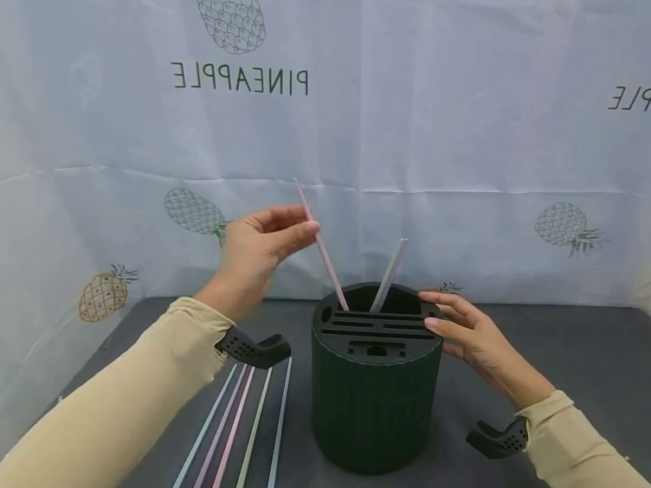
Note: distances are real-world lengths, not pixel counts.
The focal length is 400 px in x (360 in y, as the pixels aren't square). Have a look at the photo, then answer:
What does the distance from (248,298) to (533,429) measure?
0.302 meters

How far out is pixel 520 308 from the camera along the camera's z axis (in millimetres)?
759

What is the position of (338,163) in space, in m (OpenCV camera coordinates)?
(0.021, -0.137, 0.614)

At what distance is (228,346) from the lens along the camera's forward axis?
369mm

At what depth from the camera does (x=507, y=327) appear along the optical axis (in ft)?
2.375

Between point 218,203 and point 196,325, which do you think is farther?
point 218,203

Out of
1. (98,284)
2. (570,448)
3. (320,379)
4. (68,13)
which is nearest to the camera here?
(570,448)

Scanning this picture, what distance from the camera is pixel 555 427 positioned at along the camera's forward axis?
341 mm

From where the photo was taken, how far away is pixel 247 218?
1.390ft

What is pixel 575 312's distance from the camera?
744 mm

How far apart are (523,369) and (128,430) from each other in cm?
34.6

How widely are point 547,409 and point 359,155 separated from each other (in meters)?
0.421

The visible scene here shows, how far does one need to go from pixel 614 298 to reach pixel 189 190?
2.686ft

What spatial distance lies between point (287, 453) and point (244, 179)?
1.421ft

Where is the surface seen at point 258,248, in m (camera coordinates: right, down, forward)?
(-0.063, 0.005, 0.396)

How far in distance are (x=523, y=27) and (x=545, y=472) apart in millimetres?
567

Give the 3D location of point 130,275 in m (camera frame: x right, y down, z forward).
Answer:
(-0.359, 0.064, 0.800)

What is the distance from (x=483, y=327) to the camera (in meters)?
0.420

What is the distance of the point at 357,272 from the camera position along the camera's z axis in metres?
0.699

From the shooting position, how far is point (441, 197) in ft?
2.018

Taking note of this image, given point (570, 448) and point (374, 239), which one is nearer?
point (570, 448)

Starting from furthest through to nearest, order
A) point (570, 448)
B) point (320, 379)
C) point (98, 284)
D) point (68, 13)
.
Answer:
point (98, 284) → point (68, 13) → point (320, 379) → point (570, 448)

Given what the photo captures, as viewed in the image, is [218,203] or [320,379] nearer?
[320,379]
